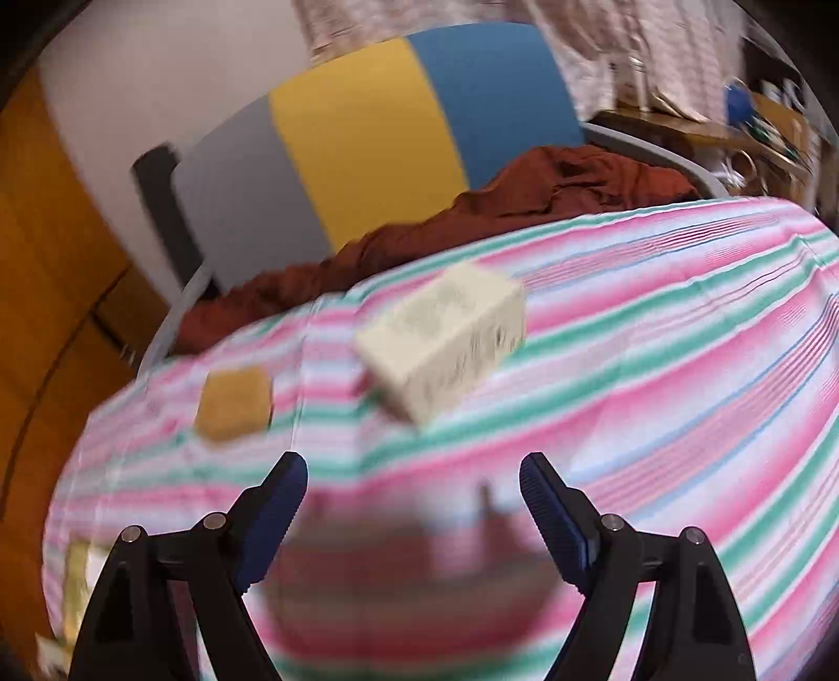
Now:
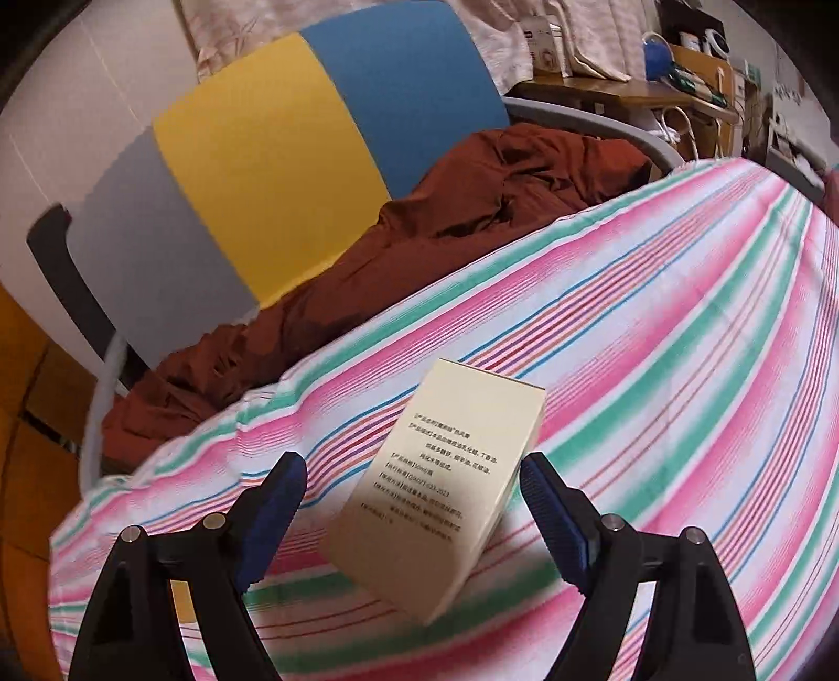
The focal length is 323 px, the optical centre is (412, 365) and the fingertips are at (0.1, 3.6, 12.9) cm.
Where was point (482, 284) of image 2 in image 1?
[511, 246]
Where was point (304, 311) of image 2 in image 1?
[381, 243]
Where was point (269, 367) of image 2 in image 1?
[344, 279]
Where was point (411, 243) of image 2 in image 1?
[474, 217]
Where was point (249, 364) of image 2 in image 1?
[328, 277]
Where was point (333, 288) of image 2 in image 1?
[406, 232]
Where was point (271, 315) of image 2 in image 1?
[353, 246]
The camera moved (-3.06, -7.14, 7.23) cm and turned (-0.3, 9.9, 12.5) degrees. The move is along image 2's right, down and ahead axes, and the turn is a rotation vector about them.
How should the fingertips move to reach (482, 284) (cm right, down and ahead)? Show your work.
In image 1: (511, 246)
Lens distortion: too large to triangulate
Estimated depth ~ 22.4 cm
Right of the camera ~ 5.1 cm
Down from the camera ~ -5.8 cm
Offset = (right, down, depth) - fingertips = (5.1, -5.8, 22.4) - (0.1, 3.6, 12.9) = (5.0, -9.4, 9.5) cm
Between the fingers? no
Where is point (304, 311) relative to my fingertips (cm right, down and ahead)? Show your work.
In image 1: (381, 243)
Lens distortion: too large to triangulate
Estimated depth ~ 23.3 cm
Right of the camera ~ -8.1 cm
Down from the camera ~ -4.1 cm
Offset = (right, down, depth) - fingertips = (-8.1, -4.1, 23.3) - (0.1, 3.6, 12.9) = (-8.2, -7.7, 10.4) cm
Between the fingers? no
